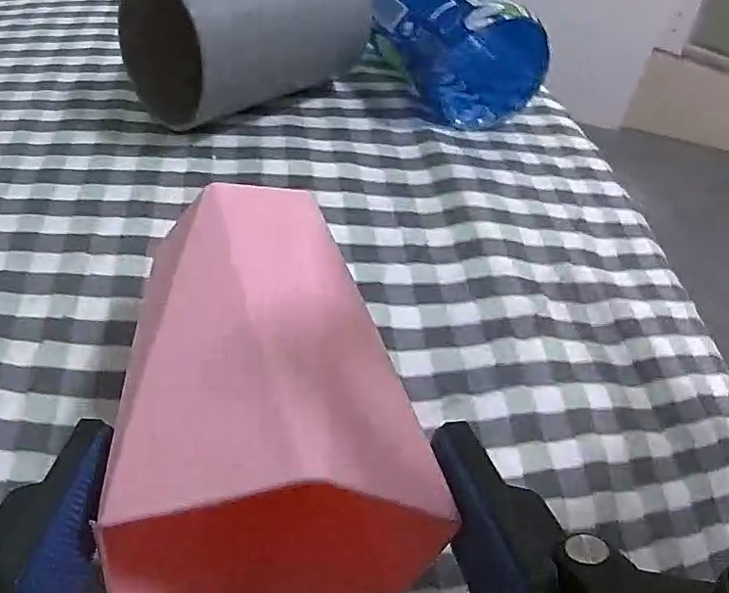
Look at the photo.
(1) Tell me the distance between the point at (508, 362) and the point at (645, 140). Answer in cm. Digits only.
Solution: 161.1
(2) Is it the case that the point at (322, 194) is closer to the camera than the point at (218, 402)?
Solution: no
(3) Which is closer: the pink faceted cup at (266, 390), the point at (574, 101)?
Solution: pink faceted cup at (266, 390)
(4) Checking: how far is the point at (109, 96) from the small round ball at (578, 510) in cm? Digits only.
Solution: small round ball not found
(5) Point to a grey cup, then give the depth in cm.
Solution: (240, 33), 21.3 cm
